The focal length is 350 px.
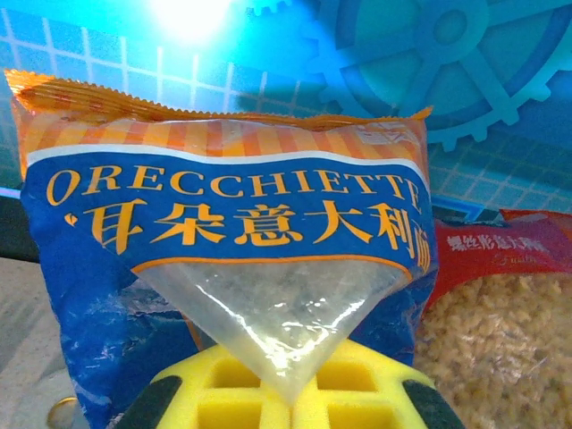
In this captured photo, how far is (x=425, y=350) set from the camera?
0.199 m

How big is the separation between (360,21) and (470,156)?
21.9 centimetres

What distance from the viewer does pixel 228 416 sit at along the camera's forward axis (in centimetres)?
5.8

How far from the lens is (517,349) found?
0.194 metres

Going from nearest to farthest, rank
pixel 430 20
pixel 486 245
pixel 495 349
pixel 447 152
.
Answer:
pixel 495 349 < pixel 486 245 < pixel 430 20 < pixel 447 152

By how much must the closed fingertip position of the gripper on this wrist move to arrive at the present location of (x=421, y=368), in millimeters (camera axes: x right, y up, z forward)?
(75, -53, 101)

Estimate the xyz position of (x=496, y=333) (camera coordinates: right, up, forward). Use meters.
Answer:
(0.121, -0.069, 0.198)

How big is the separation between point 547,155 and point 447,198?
0.413ft

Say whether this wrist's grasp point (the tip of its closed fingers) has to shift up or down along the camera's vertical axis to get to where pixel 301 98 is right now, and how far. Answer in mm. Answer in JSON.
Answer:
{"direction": "up", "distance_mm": 165}

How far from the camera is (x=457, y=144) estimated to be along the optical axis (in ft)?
1.393

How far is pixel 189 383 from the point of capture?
0.199 ft

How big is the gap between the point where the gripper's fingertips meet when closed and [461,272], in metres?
0.168

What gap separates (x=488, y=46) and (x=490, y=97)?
58 millimetres

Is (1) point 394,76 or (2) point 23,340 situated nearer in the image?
(1) point 394,76

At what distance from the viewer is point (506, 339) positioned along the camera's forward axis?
197 millimetres

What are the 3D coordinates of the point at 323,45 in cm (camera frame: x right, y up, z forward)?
(3.8, 17.4, 35.6)

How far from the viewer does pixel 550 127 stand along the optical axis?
1.329 ft

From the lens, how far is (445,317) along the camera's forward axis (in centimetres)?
20.4

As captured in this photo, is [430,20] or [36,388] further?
[36,388]

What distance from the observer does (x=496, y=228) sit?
10.09 inches

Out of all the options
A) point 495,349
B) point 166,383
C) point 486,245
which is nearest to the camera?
point 166,383

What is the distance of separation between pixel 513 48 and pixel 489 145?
0.112m

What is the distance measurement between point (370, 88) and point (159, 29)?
0.755 ft

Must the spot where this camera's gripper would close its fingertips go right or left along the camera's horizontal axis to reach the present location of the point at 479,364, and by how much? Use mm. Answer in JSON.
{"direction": "right", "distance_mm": 106}

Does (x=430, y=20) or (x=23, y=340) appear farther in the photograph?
(x=23, y=340)

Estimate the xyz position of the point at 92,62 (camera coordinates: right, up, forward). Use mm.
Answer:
(-210, 165, 374)

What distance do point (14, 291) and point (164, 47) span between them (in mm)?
456
